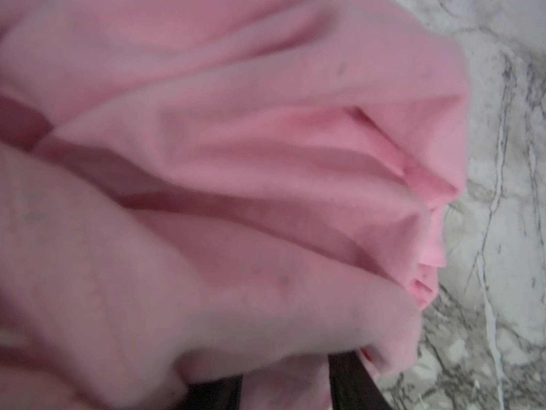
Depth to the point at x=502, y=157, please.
15.8 cm

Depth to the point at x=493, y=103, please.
16.5 cm

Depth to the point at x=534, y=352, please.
13.9 cm

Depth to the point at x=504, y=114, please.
16.5 cm

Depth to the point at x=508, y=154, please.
16.0 cm

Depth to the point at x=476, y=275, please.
14.1 cm

